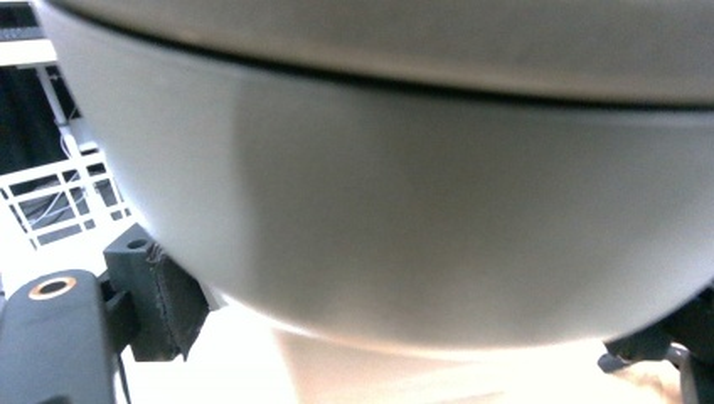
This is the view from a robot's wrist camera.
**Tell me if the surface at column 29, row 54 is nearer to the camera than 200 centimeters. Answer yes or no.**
yes

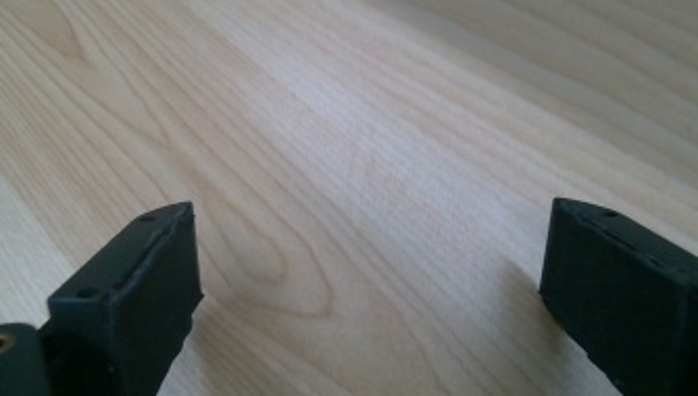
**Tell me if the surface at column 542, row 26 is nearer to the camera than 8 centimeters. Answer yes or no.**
no

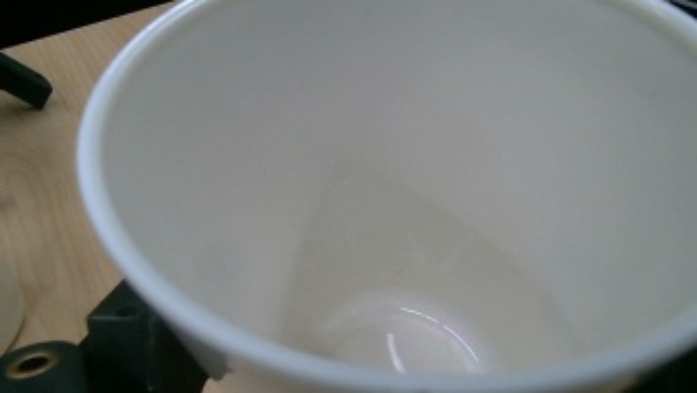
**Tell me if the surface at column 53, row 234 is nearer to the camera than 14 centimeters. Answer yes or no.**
no

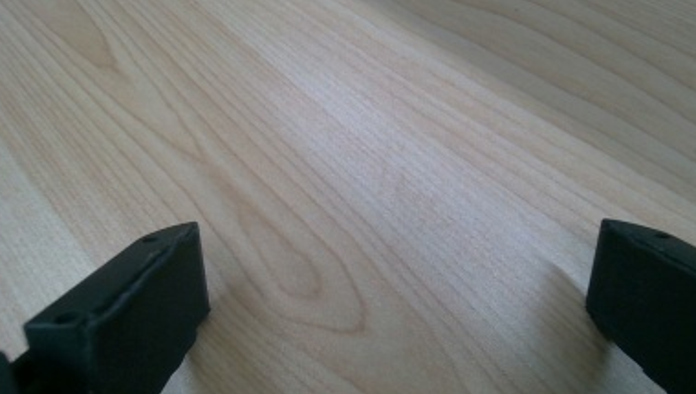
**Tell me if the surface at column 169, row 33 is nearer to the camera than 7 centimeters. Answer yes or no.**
no

